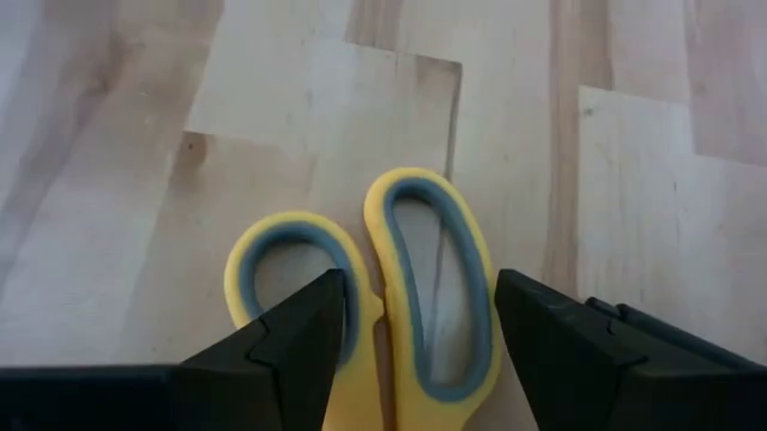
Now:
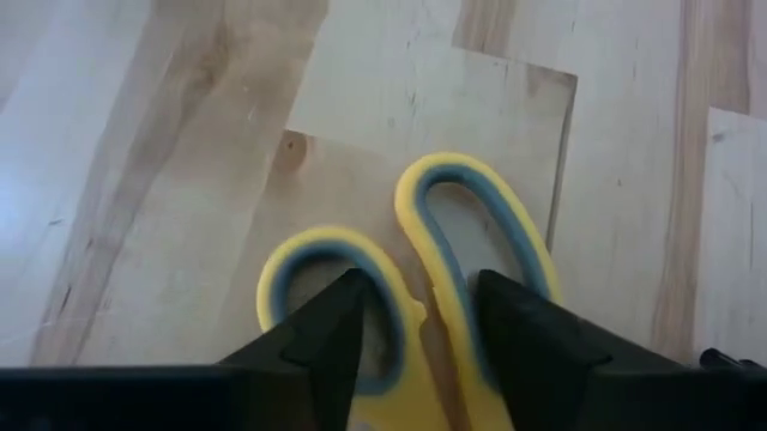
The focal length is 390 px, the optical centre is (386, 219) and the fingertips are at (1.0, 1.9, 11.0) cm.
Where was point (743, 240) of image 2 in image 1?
[614, 199]
